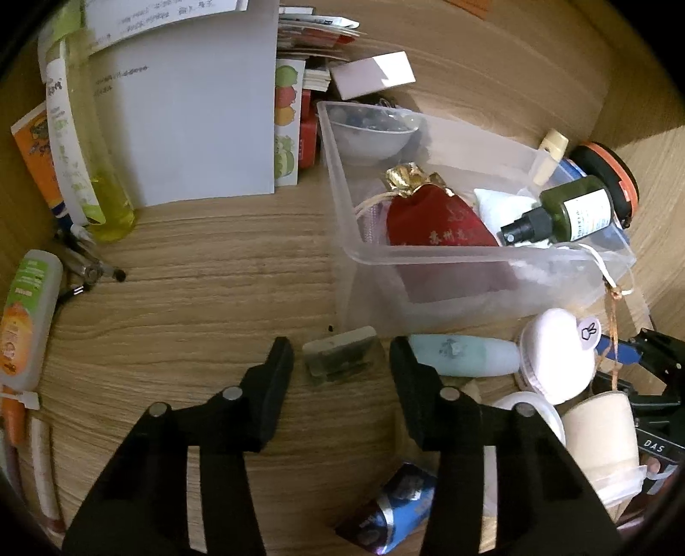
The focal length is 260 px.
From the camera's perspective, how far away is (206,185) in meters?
0.184

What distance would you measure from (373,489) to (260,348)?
0.292ft

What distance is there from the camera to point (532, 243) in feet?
0.468

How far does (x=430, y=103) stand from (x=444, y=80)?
0.128ft

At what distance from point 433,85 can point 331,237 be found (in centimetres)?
24.7

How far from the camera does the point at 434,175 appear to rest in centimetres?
15.7

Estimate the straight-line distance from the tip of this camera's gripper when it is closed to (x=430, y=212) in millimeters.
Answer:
84

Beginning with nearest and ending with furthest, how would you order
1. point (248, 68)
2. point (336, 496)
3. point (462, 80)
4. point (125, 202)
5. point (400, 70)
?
point (336, 496) → point (248, 68) → point (125, 202) → point (400, 70) → point (462, 80)

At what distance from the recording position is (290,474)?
0.295 ft

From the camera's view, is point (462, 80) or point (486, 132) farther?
point (462, 80)

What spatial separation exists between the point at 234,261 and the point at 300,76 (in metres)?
0.138

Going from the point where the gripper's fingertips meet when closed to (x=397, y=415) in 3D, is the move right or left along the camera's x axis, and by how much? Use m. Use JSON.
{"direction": "right", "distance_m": 0.027}

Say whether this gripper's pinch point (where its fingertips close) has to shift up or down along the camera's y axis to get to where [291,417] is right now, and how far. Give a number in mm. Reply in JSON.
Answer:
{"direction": "down", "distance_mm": 30}

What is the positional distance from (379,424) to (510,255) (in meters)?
0.094

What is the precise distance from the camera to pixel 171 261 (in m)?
0.149

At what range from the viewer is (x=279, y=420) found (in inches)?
4.14

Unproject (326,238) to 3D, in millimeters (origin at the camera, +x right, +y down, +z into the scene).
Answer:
(-11, -27, 179)

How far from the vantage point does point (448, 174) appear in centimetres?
23.7

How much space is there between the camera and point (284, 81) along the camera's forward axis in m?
0.145

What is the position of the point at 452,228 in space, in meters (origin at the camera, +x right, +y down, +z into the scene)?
(0.057, -0.025, 0.126)

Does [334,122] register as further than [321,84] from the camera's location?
Yes

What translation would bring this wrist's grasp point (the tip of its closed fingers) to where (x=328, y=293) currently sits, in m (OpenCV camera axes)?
(-0.008, -0.025, 0.021)

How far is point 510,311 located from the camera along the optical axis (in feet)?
0.471

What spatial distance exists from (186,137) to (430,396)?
0.697ft

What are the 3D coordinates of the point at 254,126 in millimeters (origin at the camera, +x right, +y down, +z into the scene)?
(-62, -106, 157)

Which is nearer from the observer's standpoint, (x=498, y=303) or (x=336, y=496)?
(x=336, y=496)

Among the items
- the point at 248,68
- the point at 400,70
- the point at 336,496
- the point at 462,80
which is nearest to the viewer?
the point at 336,496
